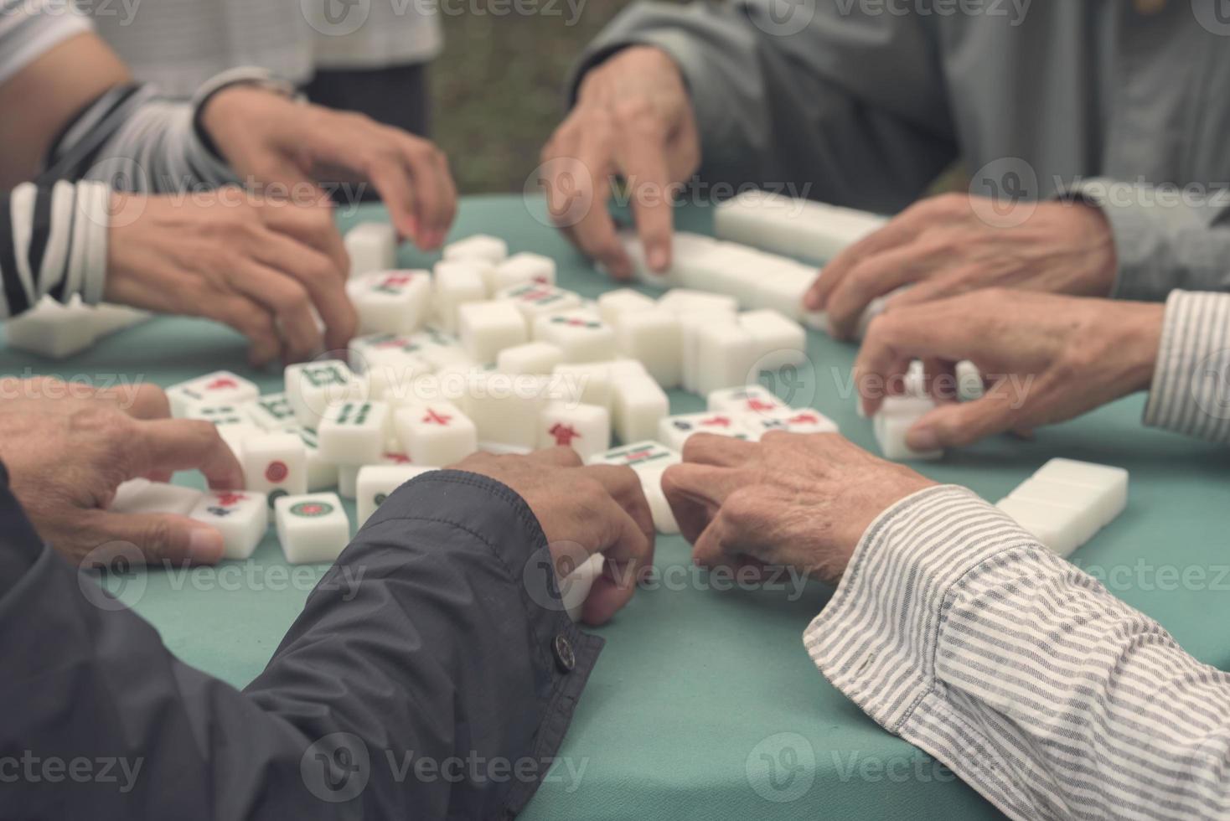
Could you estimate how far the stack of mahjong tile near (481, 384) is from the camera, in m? It's 0.827 metres away.
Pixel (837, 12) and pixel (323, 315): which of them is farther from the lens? Farther: pixel (837, 12)
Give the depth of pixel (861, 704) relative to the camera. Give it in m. 0.682 metres or so.
